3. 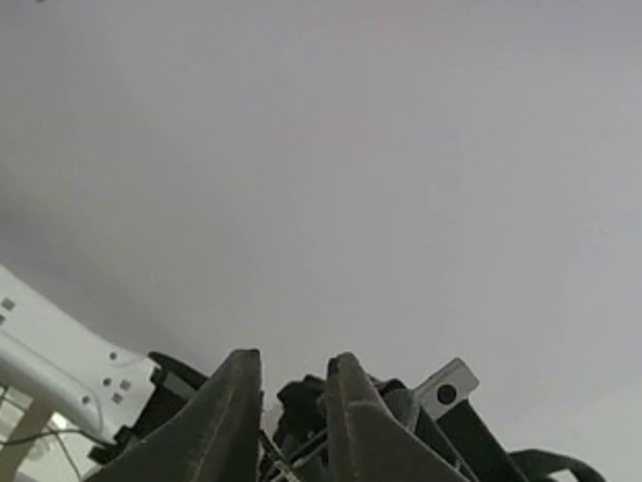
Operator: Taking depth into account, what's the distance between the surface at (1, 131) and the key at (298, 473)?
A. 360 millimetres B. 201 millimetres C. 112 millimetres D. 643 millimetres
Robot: D. 643 millimetres
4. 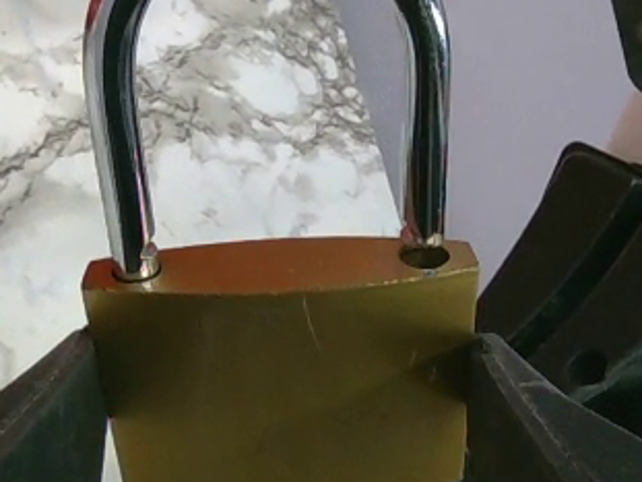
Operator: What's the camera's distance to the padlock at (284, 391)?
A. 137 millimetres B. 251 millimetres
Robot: A. 137 millimetres
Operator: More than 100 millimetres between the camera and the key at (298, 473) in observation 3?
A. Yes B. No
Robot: A. Yes
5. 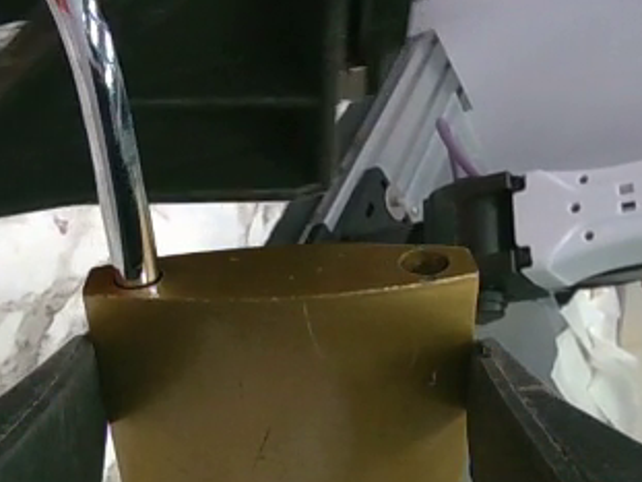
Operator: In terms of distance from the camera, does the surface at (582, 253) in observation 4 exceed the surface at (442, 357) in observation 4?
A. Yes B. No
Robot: A. Yes
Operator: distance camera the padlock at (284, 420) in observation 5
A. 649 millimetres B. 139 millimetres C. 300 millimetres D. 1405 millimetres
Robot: B. 139 millimetres
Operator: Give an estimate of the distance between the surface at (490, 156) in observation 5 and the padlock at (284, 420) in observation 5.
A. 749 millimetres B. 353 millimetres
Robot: A. 749 millimetres
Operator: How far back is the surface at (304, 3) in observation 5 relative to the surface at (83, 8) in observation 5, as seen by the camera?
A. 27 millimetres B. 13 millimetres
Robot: A. 27 millimetres
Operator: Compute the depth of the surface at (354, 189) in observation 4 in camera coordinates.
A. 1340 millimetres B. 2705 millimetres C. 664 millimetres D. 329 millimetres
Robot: C. 664 millimetres
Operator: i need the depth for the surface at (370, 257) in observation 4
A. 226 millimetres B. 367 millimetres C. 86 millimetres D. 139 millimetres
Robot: D. 139 millimetres
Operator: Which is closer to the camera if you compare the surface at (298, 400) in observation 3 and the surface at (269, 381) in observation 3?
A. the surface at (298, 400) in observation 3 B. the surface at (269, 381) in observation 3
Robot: A. the surface at (298, 400) in observation 3
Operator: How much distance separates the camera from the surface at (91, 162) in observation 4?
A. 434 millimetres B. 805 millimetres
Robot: A. 434 millimetres
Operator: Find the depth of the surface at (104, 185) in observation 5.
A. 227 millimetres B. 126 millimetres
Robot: B. 126 millimetres
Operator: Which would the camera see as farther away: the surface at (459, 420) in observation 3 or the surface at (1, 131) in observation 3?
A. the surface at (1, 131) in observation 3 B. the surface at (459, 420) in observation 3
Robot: A. the surface at (1, 131) in observation 3
